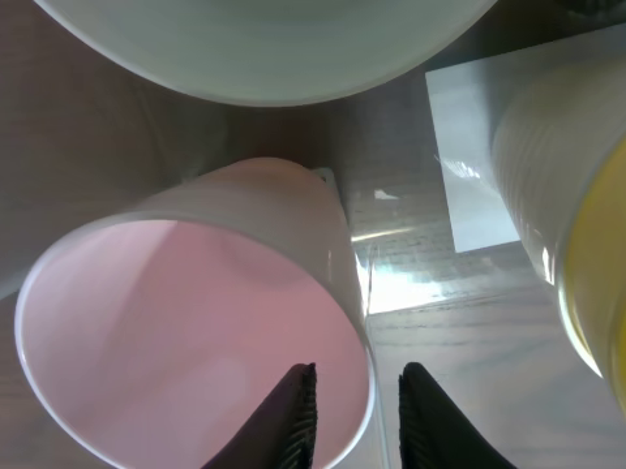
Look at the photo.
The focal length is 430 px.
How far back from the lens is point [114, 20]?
Around 3.7 inches.
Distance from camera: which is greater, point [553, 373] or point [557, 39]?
Point [553, 373] sits farther back.
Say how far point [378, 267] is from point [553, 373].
4.1 inches or so.
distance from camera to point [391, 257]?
About 7.1 inches.
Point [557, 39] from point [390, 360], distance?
Approximately 5.9 inches.
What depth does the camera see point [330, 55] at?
That's 4.0 inches.
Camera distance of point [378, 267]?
Roughly 7.2 inches from the viewpoint.
